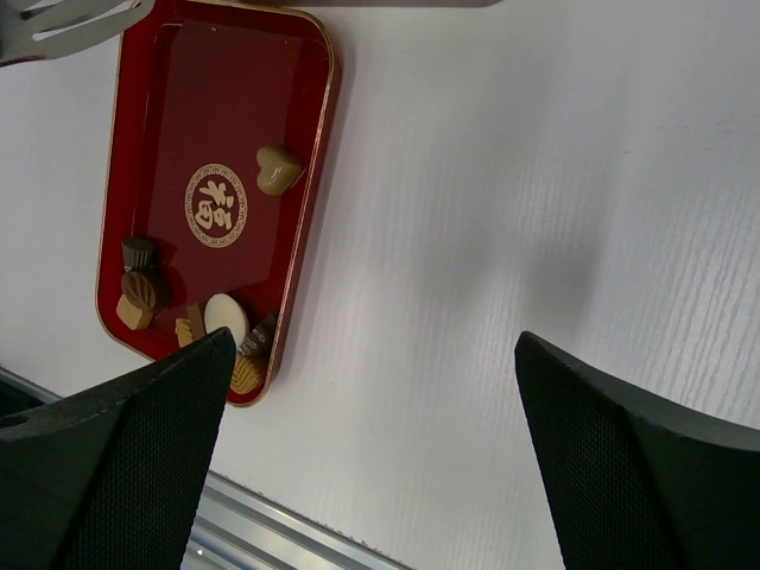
In this gripper-camera view, which is farther from the fingertips: the gold emblem or the tan heart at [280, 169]?
gold emblem

State whether the red tray at [222, 80] appears to the right or left of the fingertips in the image.
left

Vertical direction only, in the image: which way is the red tray at [222, 80] from the tan heart, up or down?
up

